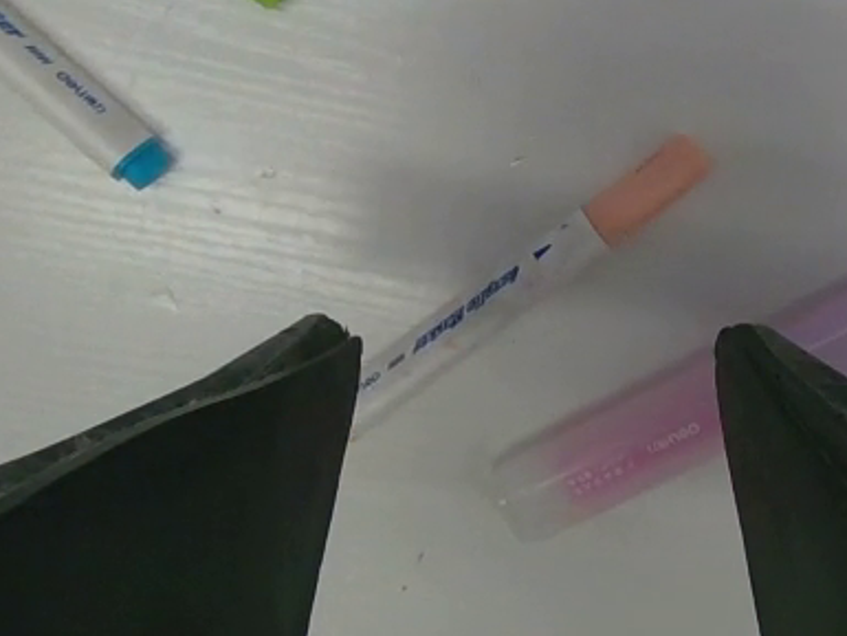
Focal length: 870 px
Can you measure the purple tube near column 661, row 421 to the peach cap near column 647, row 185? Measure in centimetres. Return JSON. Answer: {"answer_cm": 6.0}
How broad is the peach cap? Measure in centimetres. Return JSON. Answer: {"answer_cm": 1.3}
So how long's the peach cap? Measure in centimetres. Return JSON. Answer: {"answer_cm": 3.2}
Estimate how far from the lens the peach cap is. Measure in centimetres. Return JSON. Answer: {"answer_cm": 20.4}
